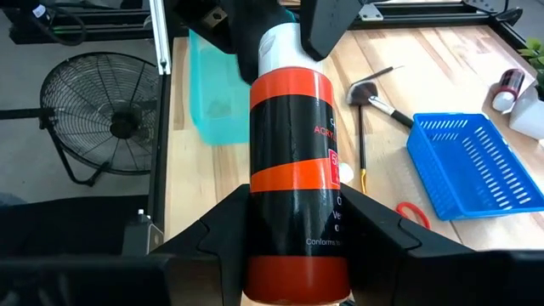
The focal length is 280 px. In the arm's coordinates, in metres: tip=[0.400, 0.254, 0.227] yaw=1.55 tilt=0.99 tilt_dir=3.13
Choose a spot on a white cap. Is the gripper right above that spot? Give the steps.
White cap: at (282, 53)
Spot straight below the gripper: (299, 199)
Gap right in the picture ≈ -0.007 m
Gap up in the picture ≈ 0.040 m
Picture right, in the arm's axes = (cos(yaw), sin(yaw)) = (cos(1.55), sin(1.55)) = (0.021, 1.000)
Picture up, in the arm's axes = (-sin(yaw), cos(yaw)) = (-1.000, 0.021)
Move = gap right × picture right + gap up × picture up = -0.007 × (0.021, 1.000) + 0.040 × (-1.000, 0.021) = (-0.040, -0.006) m
Target = tip + move = (0.400, 0.254) + (-0.040, -0.006) = (0.360, 0.248) m
Distance to move = √((-0.040)² + (-0.006)²) = 0.040 m
Lined up (within 0.02 m)? 0.040 ≥ 0.02, so no
